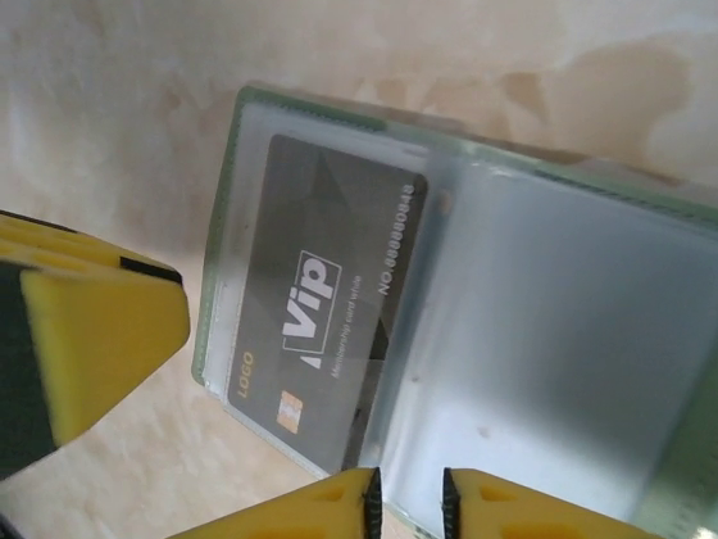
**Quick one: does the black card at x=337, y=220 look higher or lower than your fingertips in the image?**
higher

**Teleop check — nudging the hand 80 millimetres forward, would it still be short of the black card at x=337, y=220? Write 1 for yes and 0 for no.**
0

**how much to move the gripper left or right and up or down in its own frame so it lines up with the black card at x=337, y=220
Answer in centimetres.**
left: 2.0 centimetres, then up: 3.3 centimetres

